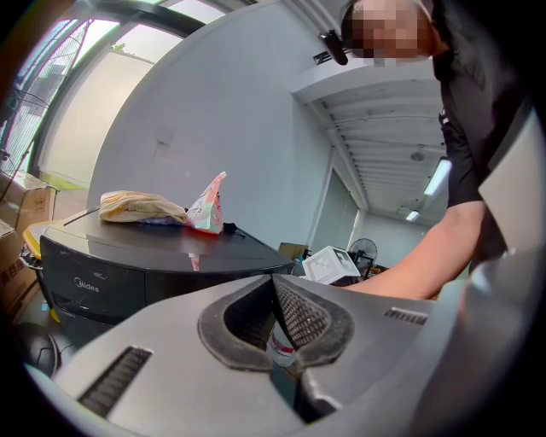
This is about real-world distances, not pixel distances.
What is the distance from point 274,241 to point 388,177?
10.126 ft

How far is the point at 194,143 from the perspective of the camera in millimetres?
729

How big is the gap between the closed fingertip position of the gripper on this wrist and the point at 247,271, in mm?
175

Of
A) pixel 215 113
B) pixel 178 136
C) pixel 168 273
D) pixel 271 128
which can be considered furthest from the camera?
pixel 271 128

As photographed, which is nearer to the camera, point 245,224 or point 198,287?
point 198,287

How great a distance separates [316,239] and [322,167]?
1.319 m

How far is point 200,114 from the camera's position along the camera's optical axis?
2.281ft

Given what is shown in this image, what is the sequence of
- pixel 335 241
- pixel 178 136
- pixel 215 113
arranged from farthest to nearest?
pixel 335 241
pixel 215 113
pixel 178 136

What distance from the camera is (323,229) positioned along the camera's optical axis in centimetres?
251.6

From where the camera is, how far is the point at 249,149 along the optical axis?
39.91 inches

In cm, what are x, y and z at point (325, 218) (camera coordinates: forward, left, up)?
(246.0, -106.4, -4.2)

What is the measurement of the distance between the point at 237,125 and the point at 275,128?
1.347ft

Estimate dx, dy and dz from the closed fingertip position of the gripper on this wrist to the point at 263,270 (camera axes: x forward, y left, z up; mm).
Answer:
(181, 30, -77)

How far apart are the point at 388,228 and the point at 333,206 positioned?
10.164 ft

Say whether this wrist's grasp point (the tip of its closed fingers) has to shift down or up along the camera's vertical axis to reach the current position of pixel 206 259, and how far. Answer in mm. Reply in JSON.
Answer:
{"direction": "down", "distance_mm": 36}

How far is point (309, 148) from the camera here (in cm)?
154.0

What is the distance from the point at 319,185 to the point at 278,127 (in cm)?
107.3

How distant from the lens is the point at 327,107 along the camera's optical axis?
1.432 metres

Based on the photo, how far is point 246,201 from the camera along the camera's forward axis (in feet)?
3.610

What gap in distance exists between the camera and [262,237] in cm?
130.9

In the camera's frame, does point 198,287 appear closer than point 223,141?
Yes

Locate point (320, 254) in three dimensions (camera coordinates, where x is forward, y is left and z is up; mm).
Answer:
(236, -94, -76)

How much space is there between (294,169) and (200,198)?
1.213 m

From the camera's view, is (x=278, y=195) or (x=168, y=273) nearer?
(x=168, y=273)

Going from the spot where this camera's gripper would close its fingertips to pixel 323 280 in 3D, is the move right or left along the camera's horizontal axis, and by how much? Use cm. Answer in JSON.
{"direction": "right", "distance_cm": 8.2}

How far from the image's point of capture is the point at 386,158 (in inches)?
72.86

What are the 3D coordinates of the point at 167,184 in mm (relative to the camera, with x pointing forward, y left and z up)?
(682, 673, 201)
